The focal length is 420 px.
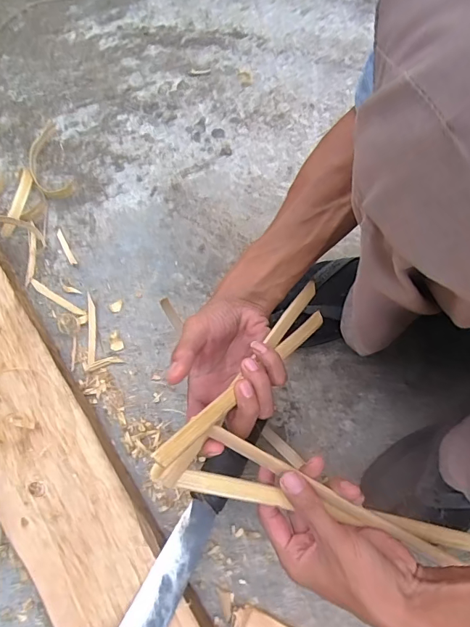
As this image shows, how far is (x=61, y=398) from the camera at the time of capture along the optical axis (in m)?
0.46

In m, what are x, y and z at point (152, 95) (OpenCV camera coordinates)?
(-0.137, -0.362, 0.689)

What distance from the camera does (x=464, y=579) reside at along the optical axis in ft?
1.00

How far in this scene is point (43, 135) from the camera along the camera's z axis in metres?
0.65

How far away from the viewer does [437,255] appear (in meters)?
0.16

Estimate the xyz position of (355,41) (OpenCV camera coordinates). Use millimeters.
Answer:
(215, -485, 740)

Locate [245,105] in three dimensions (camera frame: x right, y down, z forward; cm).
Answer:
(1.7, -34.4, 68.7)

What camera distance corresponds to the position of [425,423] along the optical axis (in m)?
0.51

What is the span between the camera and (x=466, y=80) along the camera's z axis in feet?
0.40

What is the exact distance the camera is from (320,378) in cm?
53.0

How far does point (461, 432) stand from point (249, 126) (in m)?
0.53

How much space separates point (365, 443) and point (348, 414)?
1.51 inches

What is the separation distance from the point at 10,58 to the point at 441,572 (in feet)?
3.01

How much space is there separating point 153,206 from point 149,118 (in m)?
0.17

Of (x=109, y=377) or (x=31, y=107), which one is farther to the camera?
(x=31, y=107)

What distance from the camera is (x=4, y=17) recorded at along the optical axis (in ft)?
2.43

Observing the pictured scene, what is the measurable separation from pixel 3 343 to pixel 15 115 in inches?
15.88

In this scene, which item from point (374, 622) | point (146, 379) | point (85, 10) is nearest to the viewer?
point (374, 622)

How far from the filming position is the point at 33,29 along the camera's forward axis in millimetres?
734

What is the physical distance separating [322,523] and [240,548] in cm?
18.3

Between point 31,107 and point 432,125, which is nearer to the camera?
point 432,125

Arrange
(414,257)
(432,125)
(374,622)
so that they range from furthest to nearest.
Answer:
(374,622), (414,257), (432,125)

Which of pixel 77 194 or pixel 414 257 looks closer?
pixel 414 257
